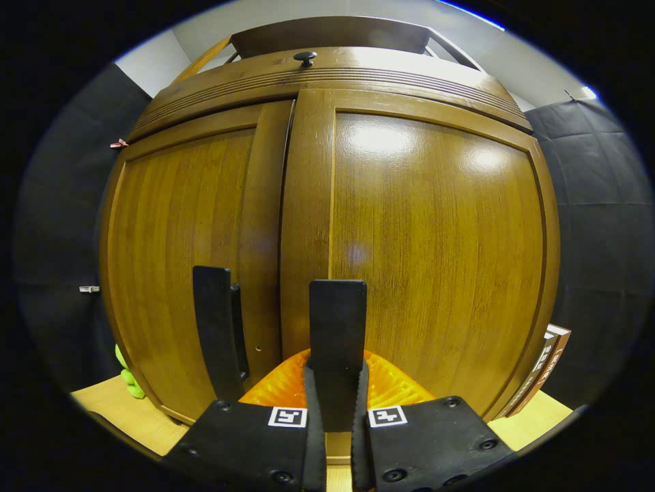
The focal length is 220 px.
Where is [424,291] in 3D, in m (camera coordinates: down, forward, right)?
(0.038, 0.149, 0.073)

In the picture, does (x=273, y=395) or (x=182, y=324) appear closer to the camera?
(x=273, y=395)

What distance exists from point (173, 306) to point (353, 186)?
0.688ft

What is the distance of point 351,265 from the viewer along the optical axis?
152 millimetres

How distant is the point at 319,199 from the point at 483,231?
0.134m

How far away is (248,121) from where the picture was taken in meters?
0.171

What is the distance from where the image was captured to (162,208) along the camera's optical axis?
17.5 cm

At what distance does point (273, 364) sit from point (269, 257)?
10.7 centimetres

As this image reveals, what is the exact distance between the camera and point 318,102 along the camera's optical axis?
0.151 meters

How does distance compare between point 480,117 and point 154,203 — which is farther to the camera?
point 154,203

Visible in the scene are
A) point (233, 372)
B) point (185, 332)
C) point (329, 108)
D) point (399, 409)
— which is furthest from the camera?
point (185, 332)

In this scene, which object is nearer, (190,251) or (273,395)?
(273,395)

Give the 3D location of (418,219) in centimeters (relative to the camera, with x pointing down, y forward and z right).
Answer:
(-2.3, 15.0, 6.7)

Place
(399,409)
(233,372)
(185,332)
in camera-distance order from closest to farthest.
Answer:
(399,409), (233,372), (185,332)

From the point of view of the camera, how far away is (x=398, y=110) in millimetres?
148

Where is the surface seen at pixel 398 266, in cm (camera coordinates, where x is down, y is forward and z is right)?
(1.6, 15.1, 5.1)

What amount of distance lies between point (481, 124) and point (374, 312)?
0.224 meters

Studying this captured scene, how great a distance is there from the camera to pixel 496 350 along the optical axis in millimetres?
141

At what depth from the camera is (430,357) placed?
0.145 m

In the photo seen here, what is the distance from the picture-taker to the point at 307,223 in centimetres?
15.1

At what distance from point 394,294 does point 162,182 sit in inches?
10.12

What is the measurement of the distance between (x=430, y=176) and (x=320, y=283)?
124mm

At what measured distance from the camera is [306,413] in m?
0.058
